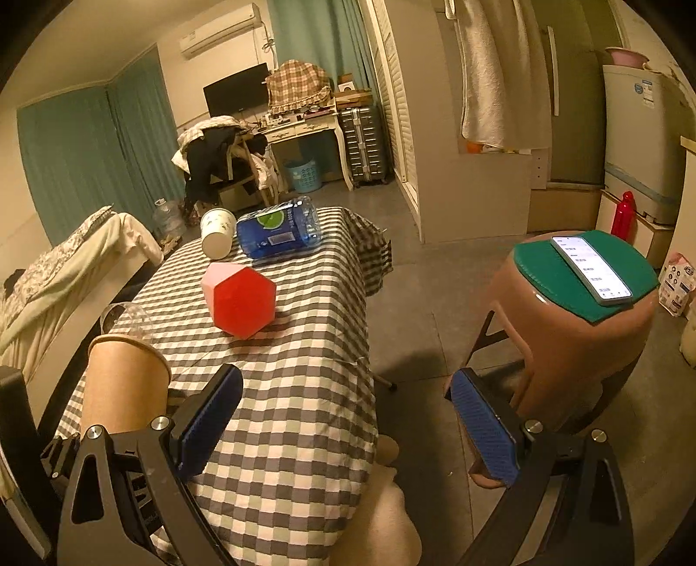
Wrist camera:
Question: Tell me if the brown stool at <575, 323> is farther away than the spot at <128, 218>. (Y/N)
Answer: N

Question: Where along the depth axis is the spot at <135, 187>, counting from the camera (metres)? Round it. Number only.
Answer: 2.54

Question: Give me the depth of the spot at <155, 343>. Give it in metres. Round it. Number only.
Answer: 0.27

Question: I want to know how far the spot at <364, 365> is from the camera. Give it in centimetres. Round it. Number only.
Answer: 26

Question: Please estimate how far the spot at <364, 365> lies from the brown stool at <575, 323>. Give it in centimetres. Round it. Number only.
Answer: 26

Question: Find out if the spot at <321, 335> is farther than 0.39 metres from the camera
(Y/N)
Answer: N

